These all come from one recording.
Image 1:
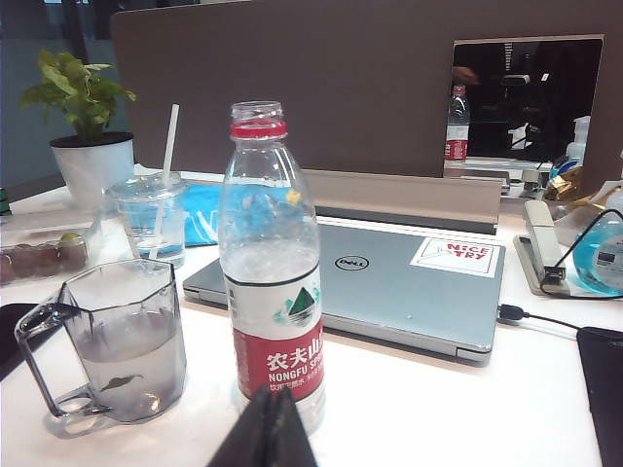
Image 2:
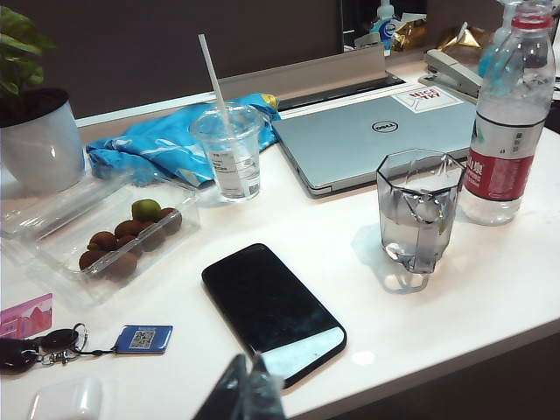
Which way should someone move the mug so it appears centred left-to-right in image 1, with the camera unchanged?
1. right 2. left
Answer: 1
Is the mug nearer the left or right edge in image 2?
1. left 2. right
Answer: 2
